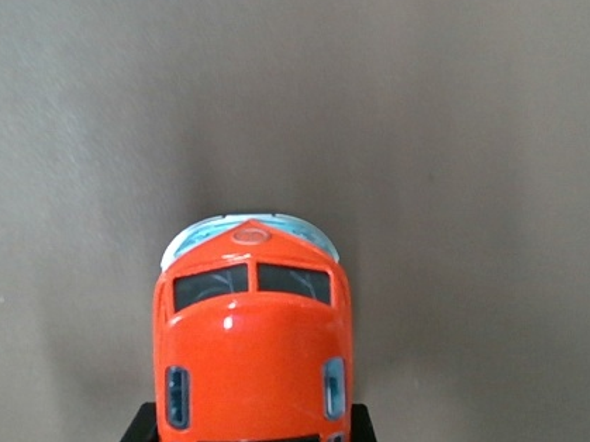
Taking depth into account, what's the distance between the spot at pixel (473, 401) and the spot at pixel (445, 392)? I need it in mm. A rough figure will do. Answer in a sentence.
Measured in 3D, the distance from the spot at pixel (473, 401) to the spot at pixel (445, 392) is 11 millimeters.
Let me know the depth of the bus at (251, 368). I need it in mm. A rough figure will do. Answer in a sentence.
Relative to the camera, the bus at (251, 368) sits at a depth of 118 millimeters.
